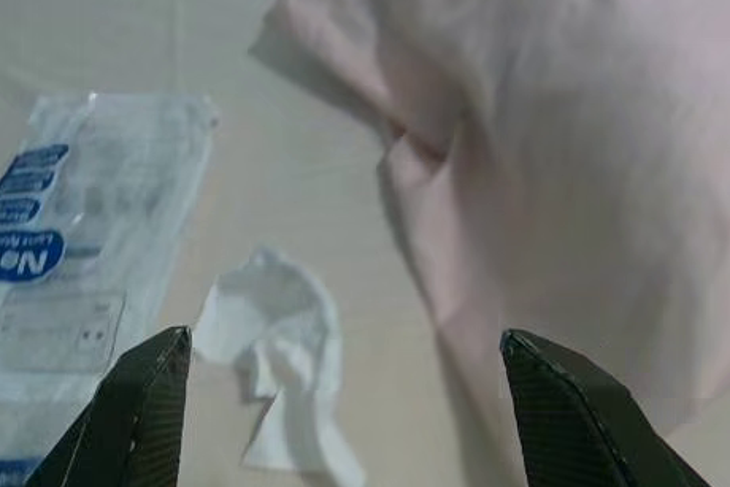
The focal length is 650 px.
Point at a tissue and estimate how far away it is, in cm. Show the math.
Location: (280, 368)
Endpoints: (253, 256), (290, 472)
Size in the image = √((290 - 253)² + (472 - 256)²) = 219 px
Physical size ≈ 11.4 cm
Distance from the camera = focal length · physical size / size in the image = 650 · 11.4 / 219 = 33.8 cm
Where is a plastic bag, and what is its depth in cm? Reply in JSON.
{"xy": [10, 311], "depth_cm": 39.1}
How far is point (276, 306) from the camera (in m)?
0.353
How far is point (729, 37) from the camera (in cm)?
27.4
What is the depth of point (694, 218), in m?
0.249
